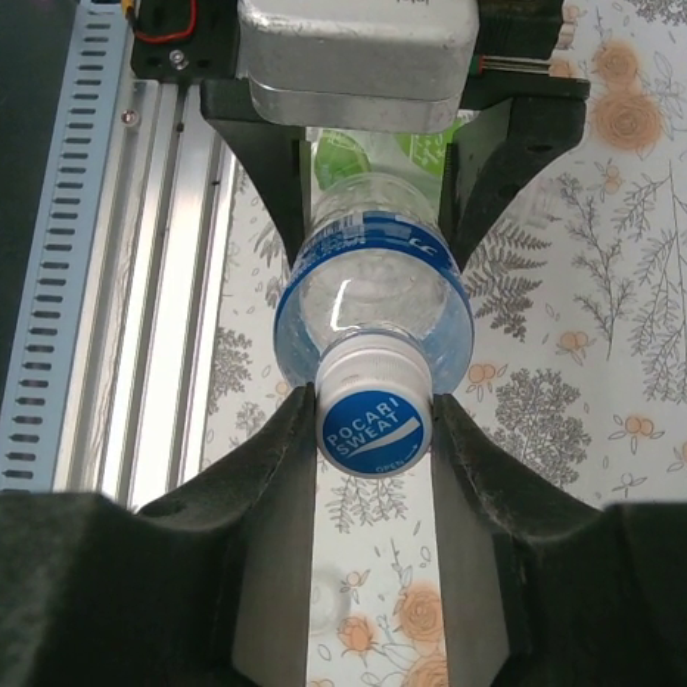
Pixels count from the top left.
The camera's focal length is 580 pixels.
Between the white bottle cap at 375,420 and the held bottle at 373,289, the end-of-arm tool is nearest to the white bottle cap.
